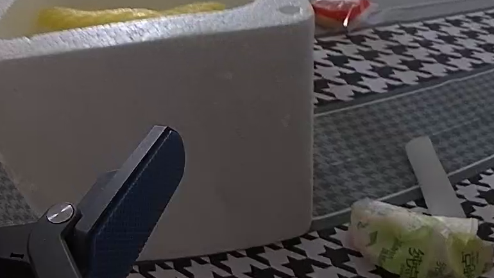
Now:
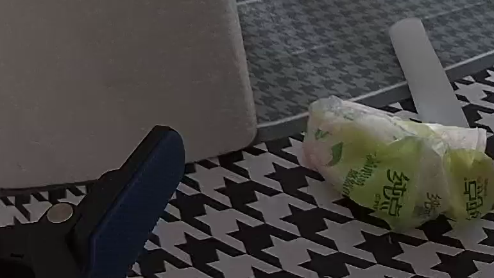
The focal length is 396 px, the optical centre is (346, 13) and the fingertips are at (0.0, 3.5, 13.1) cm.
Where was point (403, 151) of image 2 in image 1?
[420, 235]
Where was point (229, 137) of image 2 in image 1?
[294, 227]
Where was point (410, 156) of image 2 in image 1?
[425, 238]
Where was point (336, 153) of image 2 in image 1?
[373, 237]
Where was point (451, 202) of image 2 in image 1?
[453, 268]
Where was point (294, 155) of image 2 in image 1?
[339, 239]
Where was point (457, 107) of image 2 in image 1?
[457, 203]
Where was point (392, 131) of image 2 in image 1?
[412, 222]
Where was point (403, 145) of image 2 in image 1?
[419, 231]
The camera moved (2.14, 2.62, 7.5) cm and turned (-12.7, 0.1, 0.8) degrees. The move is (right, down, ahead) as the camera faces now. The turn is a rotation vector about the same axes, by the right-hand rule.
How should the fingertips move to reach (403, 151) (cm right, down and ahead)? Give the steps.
In image 1: (420, 235)
Lens distortion: too large to triangulate
Depth ≈ 14.8 cm
Right of the camera ≈ 2.3 cm
Down from the camera ≈ 5.4 cm
From the fingertips = (right, down, depth) - fingertips = (2.3, 5.4, 14.8) - (0.0, 3.5, 13.1) = (2.3, 1.9, 1.7) cm
If I closed now, would that point be between the fingertips? no
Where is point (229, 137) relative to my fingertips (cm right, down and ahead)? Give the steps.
In image 1: (294, 227)
Lens distortion: noticeable, but triangulation still works here
Corrected for the turn = (294, 227) rotated by (12.7, -0.1, -0.8) degrees = (300, 125)
Shift in x = 300 - 229 = 71 px
Pixels from centre = 300 - 346 = -46 px
Depth = (focal length × move right - pixels from centre × move ahead) / shift = (396 × 2.14 - (-46) × 7.5) / 71 = (847.44 - (-345)) / 71 = 1192.44 / 71 = 16.8 cm
Right of the camera ≈ -5.3 cm
Down from the camera ≈ 5.6 cm
From the fingertips = (right, down, depth) - fingertips = (-5.3, 5.6, 16.8) - (0.0, 3.5, 13.1) = (-5.3, 2.1, 3.7) cm
If I closed now, would that point be between the fingertips? no
